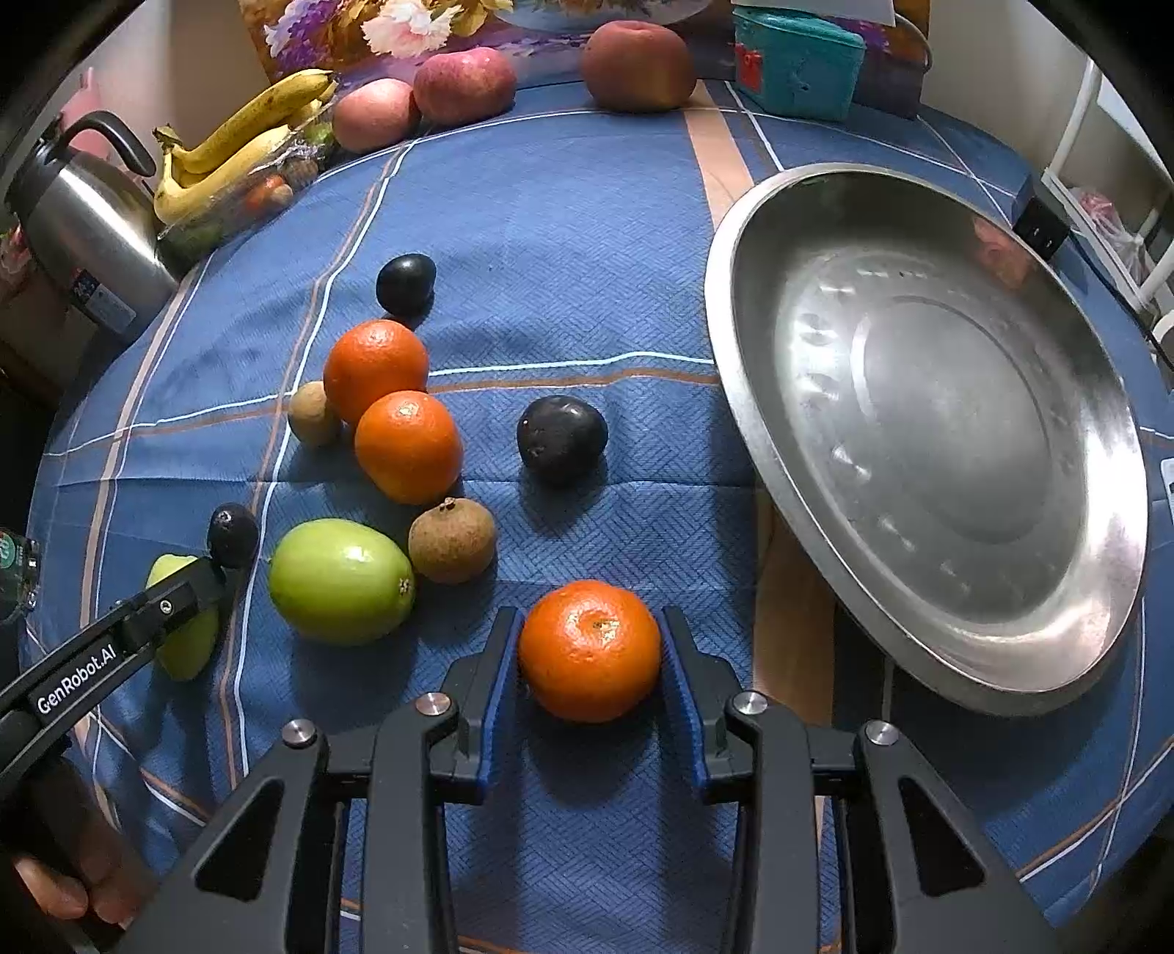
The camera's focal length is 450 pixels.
<question>In the actual world, the dark plum at x=562, y=439 is how far from the steel tray at x=742, y=353? Answer in centimeters. Number only.</question>
<answer>5.5</answer>
<question>What's the grasp width for the dark plum? Answer in centimeters. Number only.</question>
<answer>2.6</answer>
